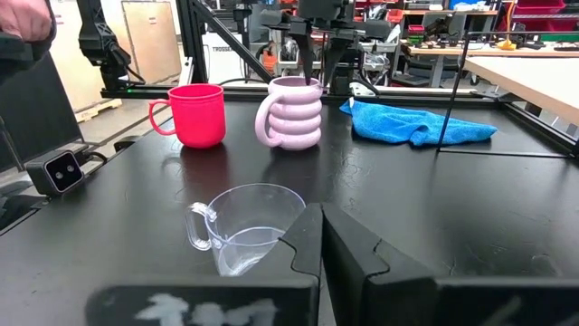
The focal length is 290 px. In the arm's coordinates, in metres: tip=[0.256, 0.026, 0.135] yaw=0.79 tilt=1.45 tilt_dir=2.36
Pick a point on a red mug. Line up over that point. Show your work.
Red mug: pixel (195, 102)
Going straight down, the gripper lands: below the picture
Error right in the picture ≈ -0.158 m
Error up in the picture ≈ 0.349 m
Picture right, in the arm's axes = (cos(yaw), sin(yaw)) = (cos(0.79), sin(0.79)) = (0.704, 0.710)
Picture up, in the arm's axes = (-sin(yaw), cos(yaw)) = (-0.710, 0.704)
Move = error right · picture right + error up · picture up = -0.158 · (0.704, 0.710) + 0.349 · (-0.710, 0.704) = (-0.359, 0.134) m
Goal = tip + move = (0.256, 0.026) + (-0.359, 0.134) = (-0.103, 0.160) m
Length of the move = √((-0.359)² + 0.134²) = 0.383 m
Lined up before moving (within 0.02 m)? 0.383 ≥ 0.02, so no
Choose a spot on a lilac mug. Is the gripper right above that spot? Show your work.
Lilac mug: pixel (292, 103)
Going straight down, the gripper lands: below the picture
Error right in the picture ≈ -0.010 m
Error up in the picture ≈ 0.347 m
Picture right, in the arm's axes = (cos(yaw), sin(yaw)) = (cos(0.79), sin(0.79)) = (0.704, 0.710)
Picture up, in the arm's axes = (-sin(yaw), cos(yaw)) = (-0.710, 0.704)
Move = error right · picture right + error up · picture up = -0.010 · (0.704, 0.710) + 0.347 · (-0.710, 0.704) = (-0.253, 0.237) m
Goal = tip + move = (0.256, 0.026) + (-0.253, 0.237) = (0.003, 0.263) m
Length of the move = √((-0.253)² + 0.237²) = 0.347 m
Lined up (within 0.02 m)? 0.347 ≥ 0.02, so no
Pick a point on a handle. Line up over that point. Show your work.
Handle: pixel (164, 132)
Going straight down, the gripper lands: below the picture
Error right in the picture ≈ -0.228 m
Error up in the picture ≈ 0.372 m
Picture right, in the arm's axes = (cos(yaw), sin(yaw)) = (cos(0.79), sin(0.79)) = (0.704, 0.710)
Picture up, in the arm's axes = (-sin(yaw), cos(yaw)) = (-0.710, 0.704)
Move = error right · picture right + error up · picture up = -0.228 · (0.704, 0.710) + 0.372 · (-0.710, 0.704) = (-0.425, 0.100) m
Goal = tip + move = (0.256, 0.026) + (-0.425, 0.100) = (-0.169, 0.126) m
Length of the move = √((-0.425)² + 0.100²) = 0.437 m
Lined up before moving (within 0.02 m)? 0.437 ≥ 0.02, so no
